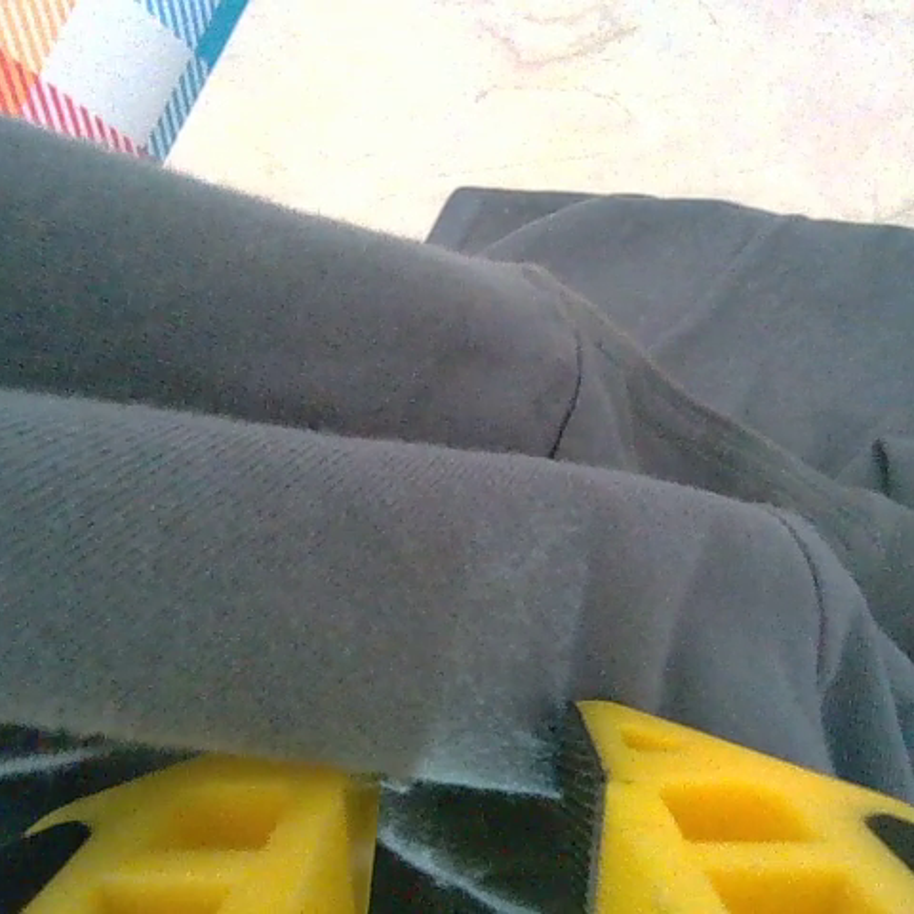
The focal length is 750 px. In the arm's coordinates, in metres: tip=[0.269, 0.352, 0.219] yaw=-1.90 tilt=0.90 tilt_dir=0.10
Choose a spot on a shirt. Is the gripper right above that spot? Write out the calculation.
Shirt: pixel (336, 553)
Where the gripper would land: (471, 741)
Error right in the picture ≈ 0.004 m
Error up in the picture ≈ 0.017 m
Picture right, in the arm's axes = (cos(yaw), sin(yaw)) = (cos(-1.90), sin(-1.90)) = (-0.323, -0.946)
Picture up, in the arm's axes = (-sin(yaw), cos(yaw)) = (0.946, -0.323)
Move = error right * picture right + error up * picture up = 0.004 * (-0.323, -0.946) + 0.017 * (0.946, -0.323) = (0.015, -0.009) m
New position = tip + move = (0.269, 0.352) + (0.015, -0.009) = (0.284, 0.343) m
Length of the move = sqrt(0.015^2 + (-0.009)^2) = 0.017 m
Lined up (within 0.02 m)? 0.017 < 0.02, so yes
